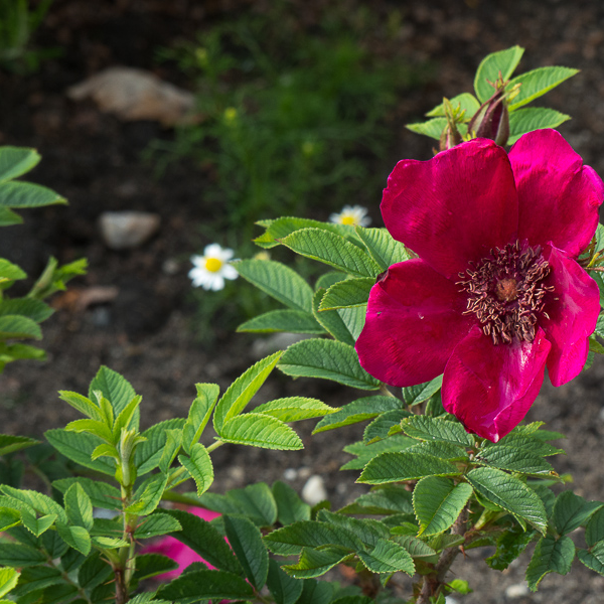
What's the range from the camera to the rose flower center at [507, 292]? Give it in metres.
0.319 m
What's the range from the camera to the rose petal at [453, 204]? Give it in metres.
0.315 m
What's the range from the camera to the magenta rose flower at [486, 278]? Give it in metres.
0.324 m
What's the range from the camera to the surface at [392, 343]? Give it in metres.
0.313 m
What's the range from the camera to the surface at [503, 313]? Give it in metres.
0.322 m
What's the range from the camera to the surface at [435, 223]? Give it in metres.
0.316 m
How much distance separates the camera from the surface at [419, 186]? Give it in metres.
0.312 m
